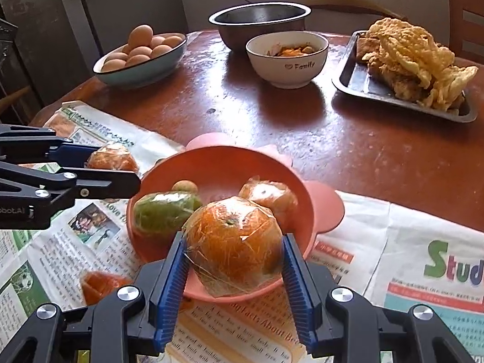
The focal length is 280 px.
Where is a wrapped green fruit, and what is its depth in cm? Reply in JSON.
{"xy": [165, 211], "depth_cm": 19.0}
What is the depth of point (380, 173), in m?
0.242
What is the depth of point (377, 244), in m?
0.187
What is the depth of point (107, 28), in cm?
79.5
